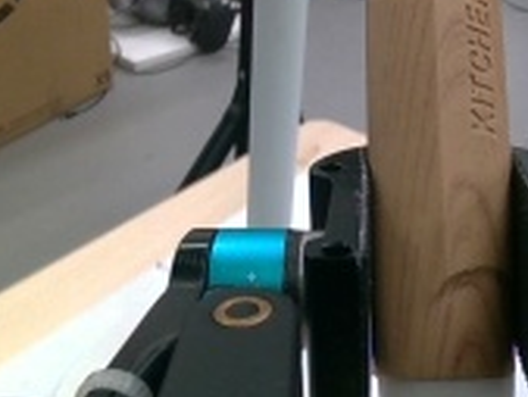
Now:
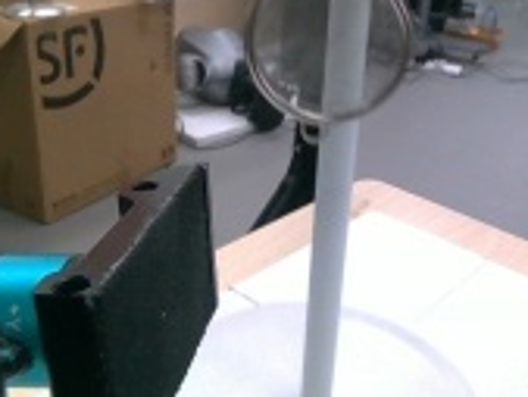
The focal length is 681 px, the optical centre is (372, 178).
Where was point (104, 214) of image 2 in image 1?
[37, 148]
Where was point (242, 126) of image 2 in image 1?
[184, 48]
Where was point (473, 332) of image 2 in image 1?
hidden
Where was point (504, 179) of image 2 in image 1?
hidden
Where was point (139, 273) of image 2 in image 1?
on the gripper
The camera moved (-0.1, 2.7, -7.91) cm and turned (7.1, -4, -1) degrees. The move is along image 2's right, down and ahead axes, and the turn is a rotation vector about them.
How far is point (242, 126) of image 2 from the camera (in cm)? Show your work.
Same point in image 1: (184, 48)
Lens distortion: small
With the camera's turn undone = (184, 48) rotated by (-7.1, 4, 1) degrees = (238, 133)
Shift in y = 133 - 126 = 7 px, too small to triangulate
Estimated depth ≈ 240.9 cm
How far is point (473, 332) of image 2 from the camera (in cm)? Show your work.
Same point in image 1: hidden, so can't triangulate
Estimated depth ≈ 52.4 cm
